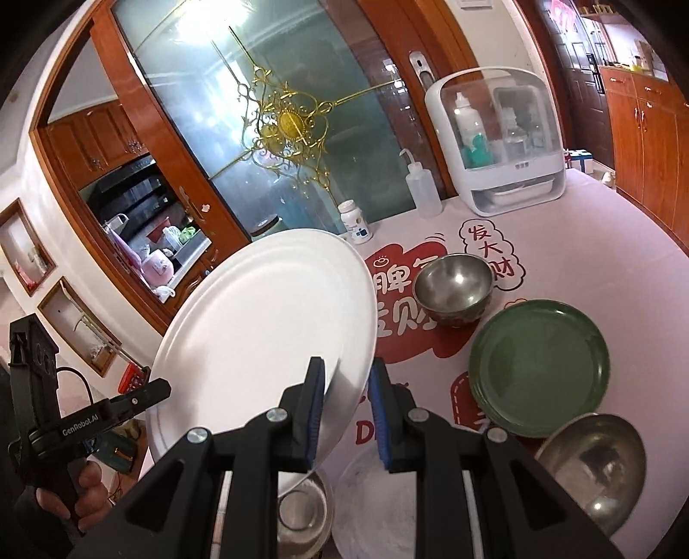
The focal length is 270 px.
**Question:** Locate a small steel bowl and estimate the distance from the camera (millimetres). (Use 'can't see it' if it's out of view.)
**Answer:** column 302, row 512, 228 mm

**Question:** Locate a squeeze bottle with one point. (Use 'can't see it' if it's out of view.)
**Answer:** column 422, row 189

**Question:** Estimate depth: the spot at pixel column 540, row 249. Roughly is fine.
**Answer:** Approximately 348 mm.

